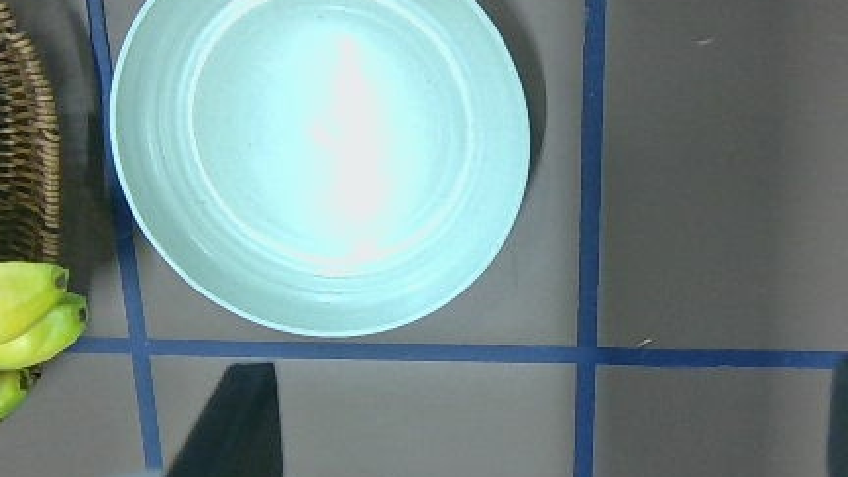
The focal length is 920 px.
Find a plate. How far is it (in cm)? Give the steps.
Location: (320, 108)
Endpoints: (110, 129), (527, 129)
Size in the image = 527 - 110 = 417 px
Real size ≈ 19.6 cm
Depth = focal length * real size / size in the image = 920 * 19.6 / 417 = 43.2 cm
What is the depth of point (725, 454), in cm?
48.8
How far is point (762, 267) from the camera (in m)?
0.456
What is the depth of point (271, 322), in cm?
45.3
